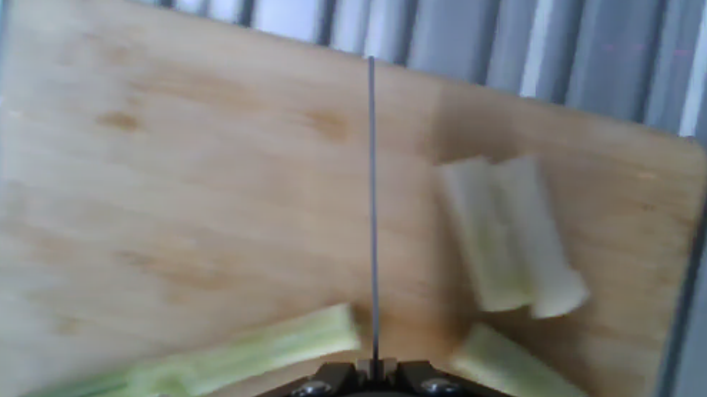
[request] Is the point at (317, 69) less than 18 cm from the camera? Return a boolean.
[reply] false
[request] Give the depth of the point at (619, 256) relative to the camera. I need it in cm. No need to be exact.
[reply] roughly 30 cm
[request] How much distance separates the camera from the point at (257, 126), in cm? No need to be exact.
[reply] roughly 31 cm
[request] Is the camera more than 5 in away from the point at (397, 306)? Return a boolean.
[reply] true
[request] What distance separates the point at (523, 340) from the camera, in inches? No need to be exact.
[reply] roughly 12 in
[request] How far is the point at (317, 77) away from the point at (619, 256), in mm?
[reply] roughly 164 mm
